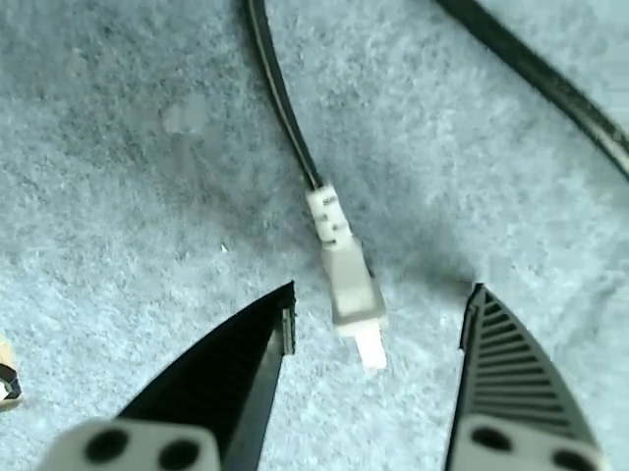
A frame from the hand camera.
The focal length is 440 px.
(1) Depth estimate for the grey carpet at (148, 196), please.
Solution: Approximately 13.8 centimetres.
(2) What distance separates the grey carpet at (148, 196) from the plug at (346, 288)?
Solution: Roughly 6.8 centimetres.
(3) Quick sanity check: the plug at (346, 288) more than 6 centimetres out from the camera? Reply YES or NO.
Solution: YES.
